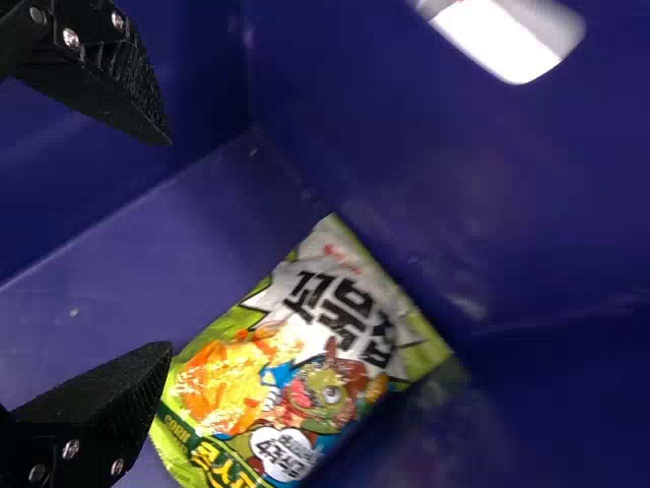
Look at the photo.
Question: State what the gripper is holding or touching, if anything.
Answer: nothing

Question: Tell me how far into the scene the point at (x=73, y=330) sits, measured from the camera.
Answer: 34.9 cm

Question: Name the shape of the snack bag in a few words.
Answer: roughly rectangular

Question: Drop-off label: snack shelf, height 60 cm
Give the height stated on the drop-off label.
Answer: The stated height is 60 cm.

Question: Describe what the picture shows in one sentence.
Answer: A colorful snack bag with Korean lettering and a cartoon character lies in a dark blue bin, with black gripper fingers at the left edge and a blurry white object at the top right.

